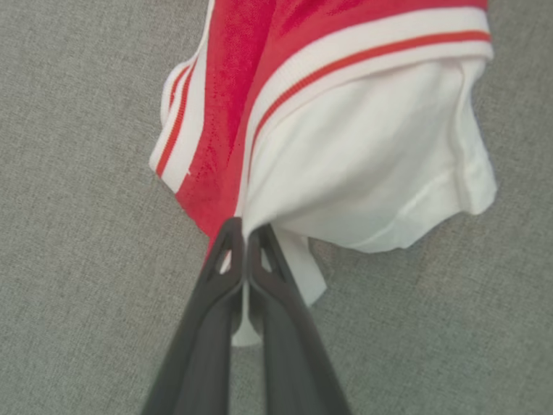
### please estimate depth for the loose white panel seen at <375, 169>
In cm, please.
approximately 12.1 cm

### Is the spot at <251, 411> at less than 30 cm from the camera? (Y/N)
Y

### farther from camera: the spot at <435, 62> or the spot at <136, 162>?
the spot at <136, 162>

